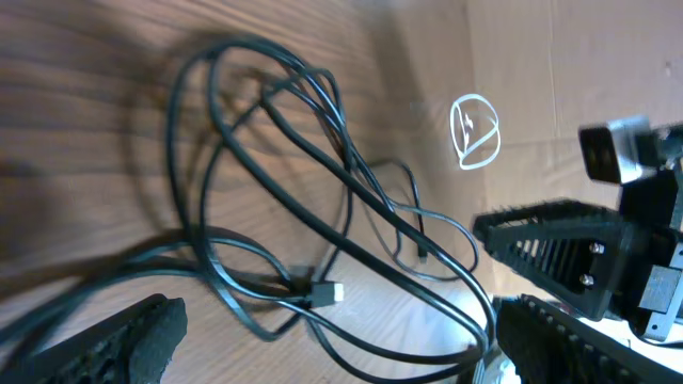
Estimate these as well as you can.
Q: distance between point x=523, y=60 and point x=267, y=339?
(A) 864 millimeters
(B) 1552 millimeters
(A) 864 millimeters
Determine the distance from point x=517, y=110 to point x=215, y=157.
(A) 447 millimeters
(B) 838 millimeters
(B) 838 millimeters
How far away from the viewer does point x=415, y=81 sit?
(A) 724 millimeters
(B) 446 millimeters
(B) 446 millimeters
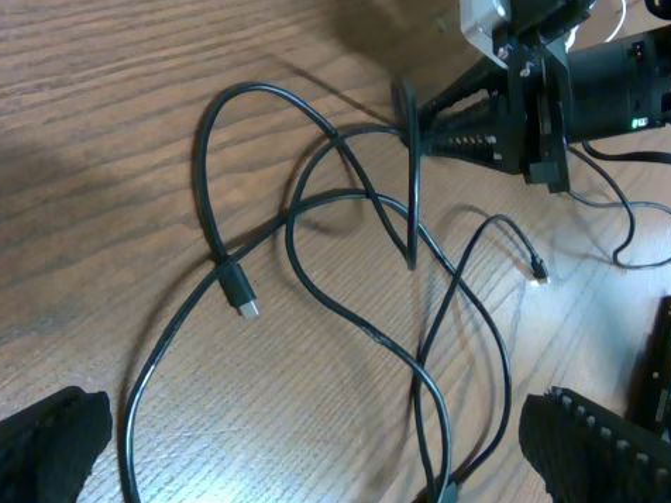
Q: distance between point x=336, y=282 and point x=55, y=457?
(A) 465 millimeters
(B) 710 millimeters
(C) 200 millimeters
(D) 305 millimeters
(C) 200 millimeters
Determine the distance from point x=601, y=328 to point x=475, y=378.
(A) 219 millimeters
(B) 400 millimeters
(A) 219 millimeters
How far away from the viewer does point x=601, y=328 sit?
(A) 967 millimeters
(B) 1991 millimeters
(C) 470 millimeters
(C) 470 millimeters
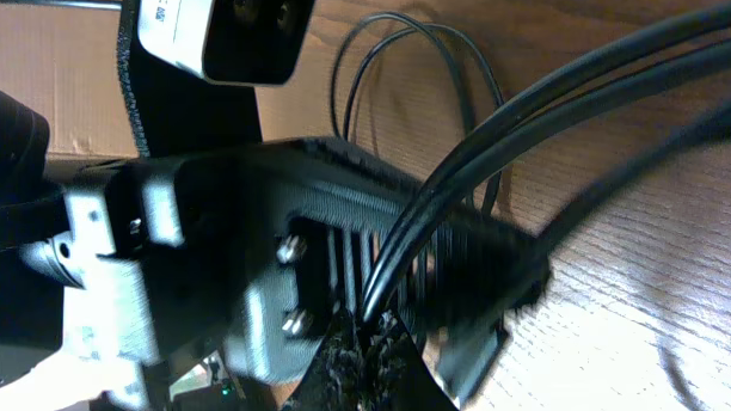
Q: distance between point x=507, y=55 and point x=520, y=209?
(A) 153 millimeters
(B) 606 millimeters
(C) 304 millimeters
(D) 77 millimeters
(D) 77 millimeters
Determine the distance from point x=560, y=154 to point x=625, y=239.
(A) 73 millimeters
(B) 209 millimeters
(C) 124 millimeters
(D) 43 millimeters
(D) 43 millimeters
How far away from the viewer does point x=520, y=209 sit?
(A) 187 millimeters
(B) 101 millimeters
(A) 187 millimeters
